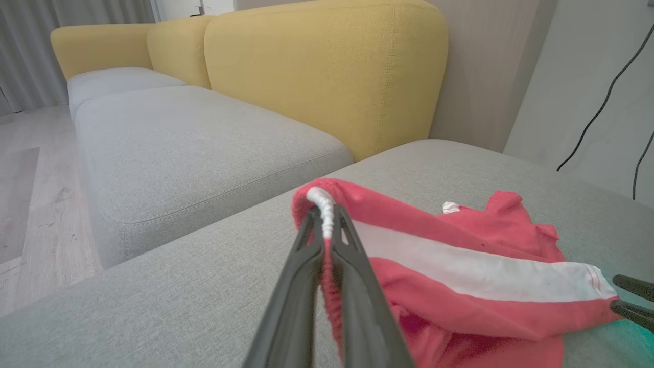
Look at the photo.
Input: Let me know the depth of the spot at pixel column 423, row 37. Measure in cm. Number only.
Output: 60.5
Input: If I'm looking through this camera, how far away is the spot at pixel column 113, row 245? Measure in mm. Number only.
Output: 384
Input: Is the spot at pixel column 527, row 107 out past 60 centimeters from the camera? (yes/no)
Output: Yes.
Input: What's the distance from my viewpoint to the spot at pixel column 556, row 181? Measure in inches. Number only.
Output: 17.3
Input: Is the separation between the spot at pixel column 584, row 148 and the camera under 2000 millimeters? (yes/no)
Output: Yes.
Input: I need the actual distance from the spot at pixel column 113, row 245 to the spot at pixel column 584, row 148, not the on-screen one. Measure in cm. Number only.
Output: 126.9
